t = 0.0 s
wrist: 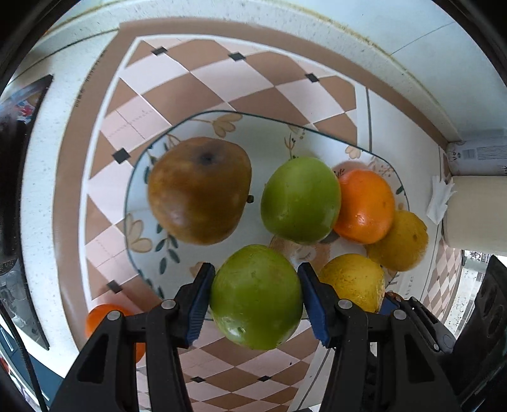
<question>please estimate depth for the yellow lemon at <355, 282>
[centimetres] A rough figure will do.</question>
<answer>11</answer>
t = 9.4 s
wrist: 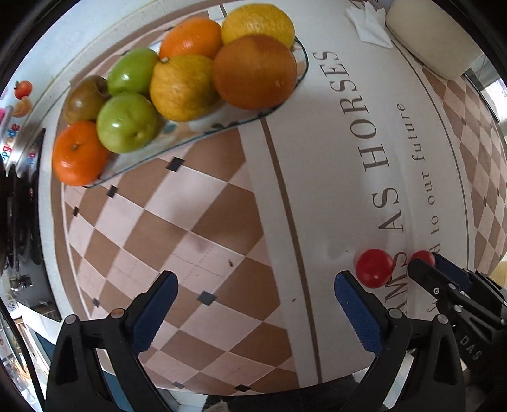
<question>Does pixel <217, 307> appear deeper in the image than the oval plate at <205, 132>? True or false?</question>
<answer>True.</answer>
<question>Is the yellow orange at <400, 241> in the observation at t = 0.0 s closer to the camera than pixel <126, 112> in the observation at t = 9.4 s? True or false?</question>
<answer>False.</answer>
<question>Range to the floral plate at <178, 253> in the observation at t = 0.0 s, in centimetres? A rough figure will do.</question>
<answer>14</answer>
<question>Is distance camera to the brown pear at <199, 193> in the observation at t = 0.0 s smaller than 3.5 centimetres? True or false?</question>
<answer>False.</answer>
